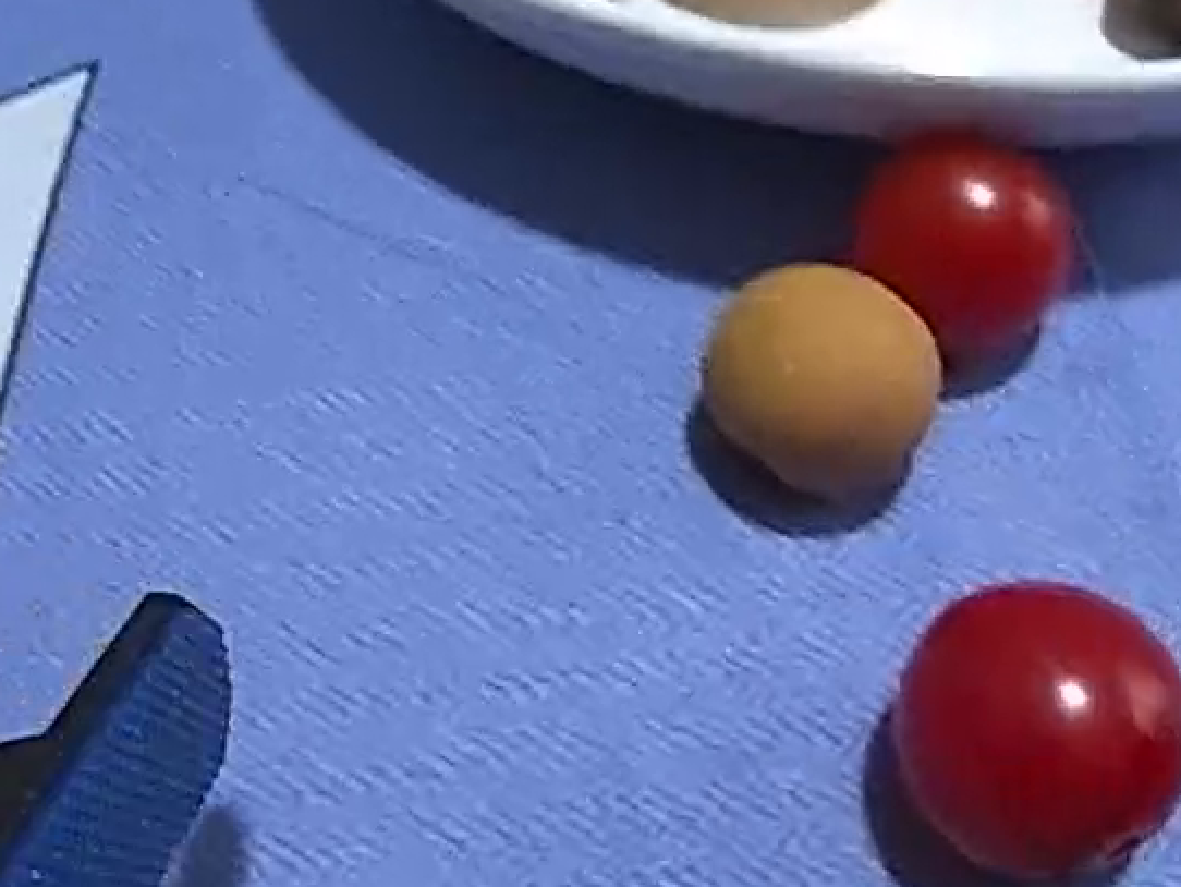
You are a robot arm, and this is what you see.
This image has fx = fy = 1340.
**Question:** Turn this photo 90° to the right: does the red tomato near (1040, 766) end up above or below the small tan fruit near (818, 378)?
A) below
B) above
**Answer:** A)

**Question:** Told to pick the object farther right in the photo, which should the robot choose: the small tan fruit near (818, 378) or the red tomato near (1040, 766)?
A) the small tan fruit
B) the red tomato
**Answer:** B)

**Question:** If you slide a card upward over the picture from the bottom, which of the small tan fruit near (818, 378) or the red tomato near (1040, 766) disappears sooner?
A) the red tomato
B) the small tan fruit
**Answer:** A)

